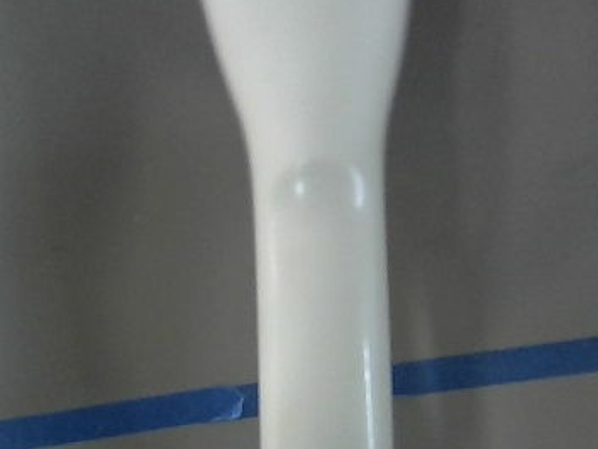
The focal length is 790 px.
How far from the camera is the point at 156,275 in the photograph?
0.641 ft

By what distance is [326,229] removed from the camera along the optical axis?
0.141m

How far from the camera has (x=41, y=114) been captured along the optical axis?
0.611ft

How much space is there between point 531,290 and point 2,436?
0.143m

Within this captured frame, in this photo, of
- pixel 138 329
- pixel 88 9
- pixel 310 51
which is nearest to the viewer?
pixel 310 51

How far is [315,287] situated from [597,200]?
0.299ft

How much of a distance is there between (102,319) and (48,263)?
1.9 centimetres

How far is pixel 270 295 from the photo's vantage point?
0.469 ft

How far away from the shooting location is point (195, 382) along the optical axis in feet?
0.665

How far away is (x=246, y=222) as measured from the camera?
0.192 metres

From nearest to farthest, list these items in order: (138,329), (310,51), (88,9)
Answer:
(310,51), (88,9), (138,329)

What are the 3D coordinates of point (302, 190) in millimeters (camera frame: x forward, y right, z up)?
(142, 1, 6)

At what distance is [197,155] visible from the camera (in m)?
0.187

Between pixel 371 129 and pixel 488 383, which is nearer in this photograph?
pixel 371 129

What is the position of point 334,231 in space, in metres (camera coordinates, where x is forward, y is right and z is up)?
(0.141, 0.006, -0.001)

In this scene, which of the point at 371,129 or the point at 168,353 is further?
the point at 168,353

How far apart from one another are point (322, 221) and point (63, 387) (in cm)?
10.0

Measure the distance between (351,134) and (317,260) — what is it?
0.076ft

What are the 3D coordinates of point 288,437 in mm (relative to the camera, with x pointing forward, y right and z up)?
(139, -2, -38)

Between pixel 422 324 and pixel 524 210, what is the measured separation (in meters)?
0.038

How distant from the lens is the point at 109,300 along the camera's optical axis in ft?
0.648

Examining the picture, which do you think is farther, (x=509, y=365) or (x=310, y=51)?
(x=509, y=365)

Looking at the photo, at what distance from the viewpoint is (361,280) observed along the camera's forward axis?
0.464ft
